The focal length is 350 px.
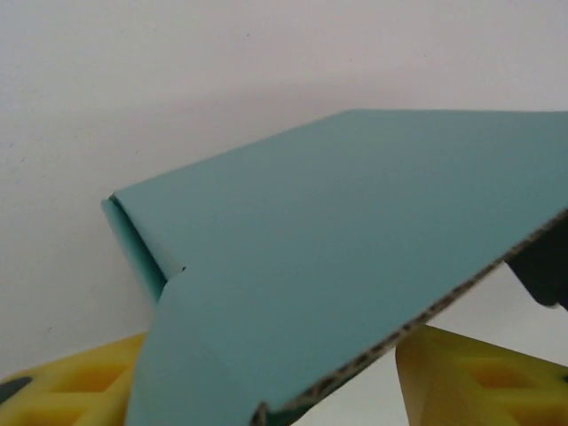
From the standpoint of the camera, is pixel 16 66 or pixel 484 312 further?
pixel 484 312

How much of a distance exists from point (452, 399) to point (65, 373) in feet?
0.24

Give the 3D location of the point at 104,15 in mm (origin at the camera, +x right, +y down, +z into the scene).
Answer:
(-109, -121, 211)

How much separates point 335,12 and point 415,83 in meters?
0.09

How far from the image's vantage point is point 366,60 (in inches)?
10.64

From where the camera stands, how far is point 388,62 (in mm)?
277

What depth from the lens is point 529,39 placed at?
0.35 m

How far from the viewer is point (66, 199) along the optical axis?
17.4 centimetres

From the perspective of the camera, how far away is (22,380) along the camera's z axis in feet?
0.21

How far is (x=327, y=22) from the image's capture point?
27.0 cm

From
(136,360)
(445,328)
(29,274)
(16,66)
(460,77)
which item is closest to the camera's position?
(136,360)

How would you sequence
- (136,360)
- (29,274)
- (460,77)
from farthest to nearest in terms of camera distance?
1. (460,77)
2. (29,274)
3. (136,360)

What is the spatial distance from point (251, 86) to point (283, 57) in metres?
0.04

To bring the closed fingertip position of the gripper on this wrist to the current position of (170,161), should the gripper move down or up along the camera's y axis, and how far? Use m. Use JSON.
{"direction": "up", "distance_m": 0.063}

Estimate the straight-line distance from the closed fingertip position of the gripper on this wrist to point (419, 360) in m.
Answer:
0.03

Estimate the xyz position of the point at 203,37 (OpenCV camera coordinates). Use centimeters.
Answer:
(-5.2, -11.6, 22.9)

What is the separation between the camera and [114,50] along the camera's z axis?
0.679ft

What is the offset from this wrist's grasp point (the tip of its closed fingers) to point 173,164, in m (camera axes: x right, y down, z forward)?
(-0.063, -0.062, 0.104)

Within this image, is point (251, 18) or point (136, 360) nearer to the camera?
point (136, 360)

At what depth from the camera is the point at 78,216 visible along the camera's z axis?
0.571 feet

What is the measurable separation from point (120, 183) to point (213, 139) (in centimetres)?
5.9

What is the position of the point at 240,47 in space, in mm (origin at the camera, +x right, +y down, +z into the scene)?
(-28, -113, 236)

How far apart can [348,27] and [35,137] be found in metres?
0.23

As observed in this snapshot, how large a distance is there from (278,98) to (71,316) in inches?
6.83

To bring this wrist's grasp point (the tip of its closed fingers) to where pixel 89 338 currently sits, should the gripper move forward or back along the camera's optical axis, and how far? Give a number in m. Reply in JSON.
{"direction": "forward", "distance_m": 0.067}

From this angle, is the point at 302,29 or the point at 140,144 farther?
the point at 302,29

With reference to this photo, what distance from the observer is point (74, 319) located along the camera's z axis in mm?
160
